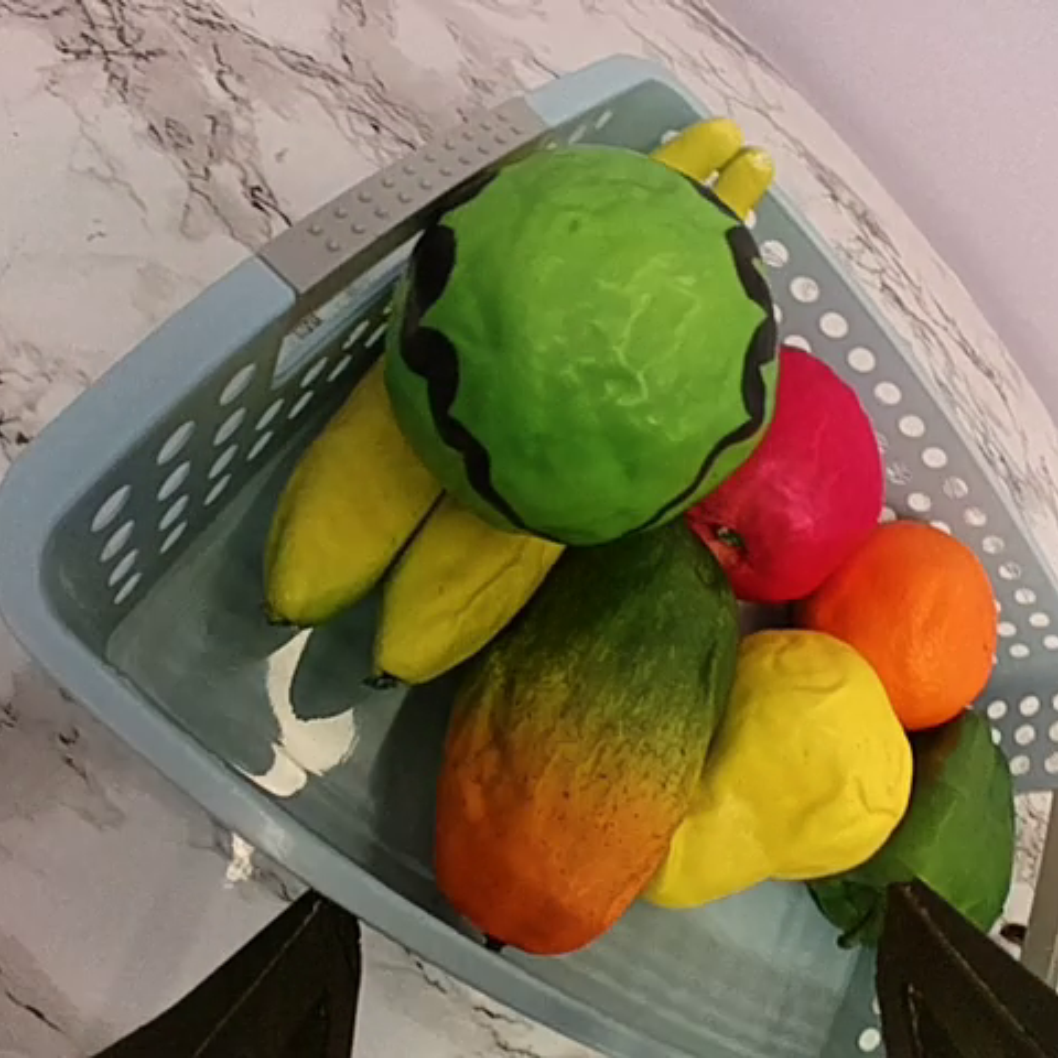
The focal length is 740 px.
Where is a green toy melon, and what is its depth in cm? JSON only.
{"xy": [583, 358], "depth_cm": 11.4}
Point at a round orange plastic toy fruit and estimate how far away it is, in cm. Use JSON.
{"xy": [911, 600], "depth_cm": 21.8}
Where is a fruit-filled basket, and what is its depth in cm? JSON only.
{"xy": [126, 530], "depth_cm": 11.1}
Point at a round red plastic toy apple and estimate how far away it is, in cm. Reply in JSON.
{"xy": [803, 501], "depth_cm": 19.6}
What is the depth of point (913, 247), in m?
0.466
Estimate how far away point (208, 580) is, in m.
0.158
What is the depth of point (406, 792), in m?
0.174
